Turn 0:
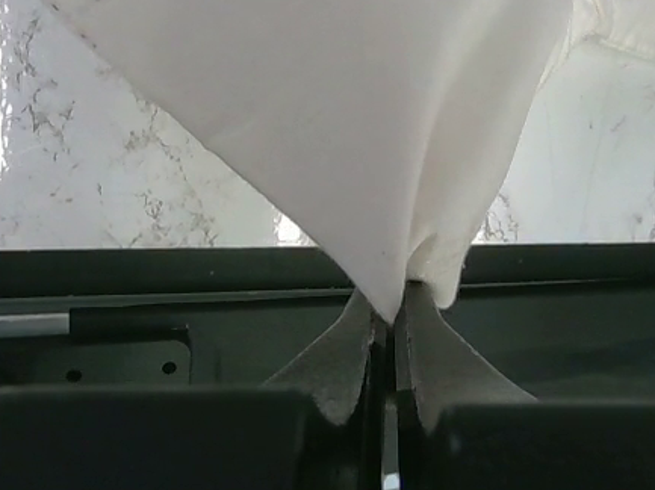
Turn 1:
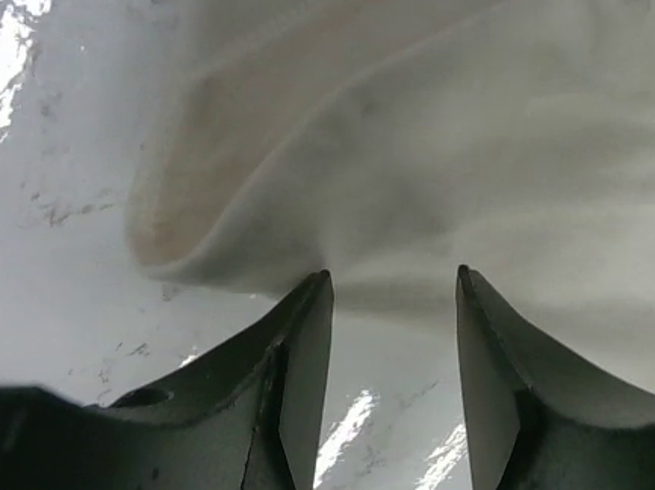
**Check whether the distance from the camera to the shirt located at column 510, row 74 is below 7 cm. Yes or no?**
No.

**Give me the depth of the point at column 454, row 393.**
19.3 cm.

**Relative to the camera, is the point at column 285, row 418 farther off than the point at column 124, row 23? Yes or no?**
No.

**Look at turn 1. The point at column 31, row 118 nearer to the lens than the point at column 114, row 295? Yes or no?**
Yes.

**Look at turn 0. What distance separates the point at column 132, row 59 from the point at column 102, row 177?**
5.2 cm.

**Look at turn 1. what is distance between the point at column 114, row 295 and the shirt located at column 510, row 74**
10.8 cm.

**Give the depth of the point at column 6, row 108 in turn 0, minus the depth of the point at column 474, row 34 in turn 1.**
11.7 cm.

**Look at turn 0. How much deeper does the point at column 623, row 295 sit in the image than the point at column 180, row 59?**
13.3 cm.

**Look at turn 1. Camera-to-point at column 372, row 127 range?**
13.7 cm.

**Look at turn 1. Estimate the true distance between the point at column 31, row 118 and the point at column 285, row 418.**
8.1 cm.

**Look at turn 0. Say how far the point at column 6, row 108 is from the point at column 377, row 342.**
21.2 cm.

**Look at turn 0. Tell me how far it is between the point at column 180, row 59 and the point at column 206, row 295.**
11.3 cm.

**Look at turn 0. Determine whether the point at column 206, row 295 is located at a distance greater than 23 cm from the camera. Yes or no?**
Yes.

